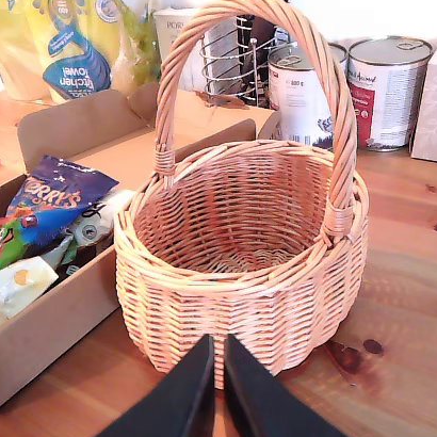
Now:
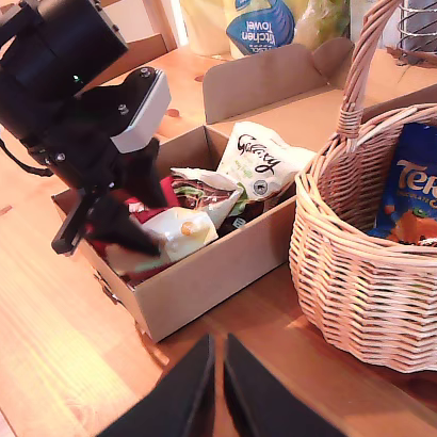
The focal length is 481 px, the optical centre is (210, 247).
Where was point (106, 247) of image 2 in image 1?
out of view
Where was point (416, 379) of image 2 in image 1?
hidden
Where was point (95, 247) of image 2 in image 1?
out of view
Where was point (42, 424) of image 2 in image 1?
out of view
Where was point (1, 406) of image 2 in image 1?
out of view
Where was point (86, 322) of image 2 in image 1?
out of view
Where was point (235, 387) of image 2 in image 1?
on the gripper
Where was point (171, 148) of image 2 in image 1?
out of view
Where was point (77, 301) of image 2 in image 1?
out of view
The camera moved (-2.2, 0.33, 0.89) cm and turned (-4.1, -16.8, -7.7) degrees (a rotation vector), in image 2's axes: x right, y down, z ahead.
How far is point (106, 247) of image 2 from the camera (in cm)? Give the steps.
Same point in image 1: out of view, so can't triangulate
Depth ~ 44.3 cm
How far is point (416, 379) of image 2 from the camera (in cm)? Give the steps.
Same point in image 1: hidden, so can't triangulate
Depth ~ 35.4 cm
